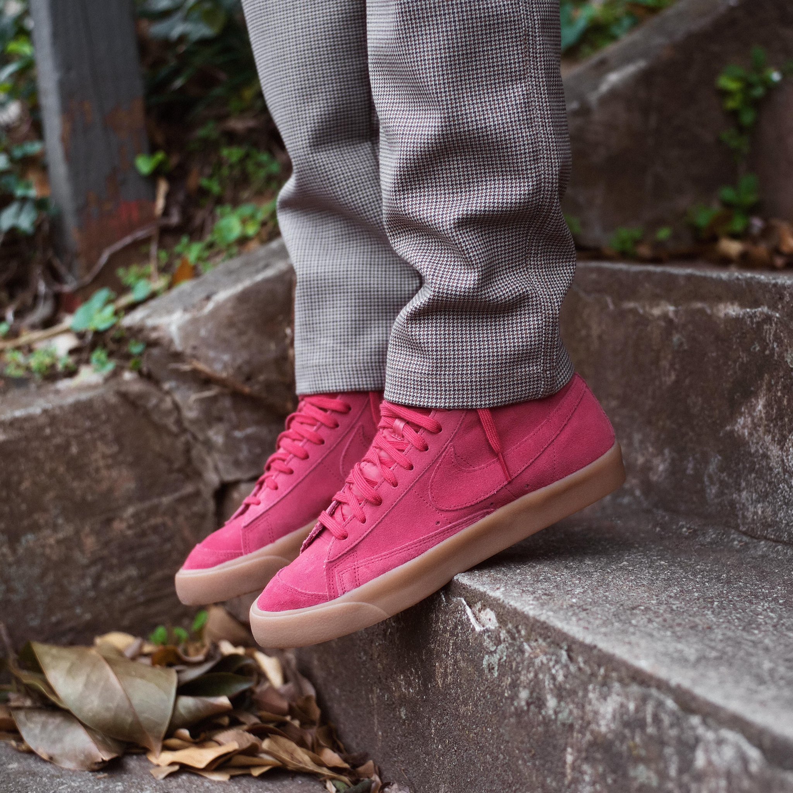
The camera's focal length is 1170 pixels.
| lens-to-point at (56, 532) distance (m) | 1.08 |
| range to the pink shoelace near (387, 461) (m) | 0.80 |
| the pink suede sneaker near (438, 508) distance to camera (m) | 0.79 |
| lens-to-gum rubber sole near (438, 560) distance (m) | 0.78 |
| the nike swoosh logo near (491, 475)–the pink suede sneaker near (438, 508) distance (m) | 0.04 |
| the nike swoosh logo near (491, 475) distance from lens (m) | 0.80 |
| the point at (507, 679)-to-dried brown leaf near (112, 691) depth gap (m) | 0.15 |
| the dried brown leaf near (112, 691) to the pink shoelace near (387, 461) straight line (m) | 0.29 |
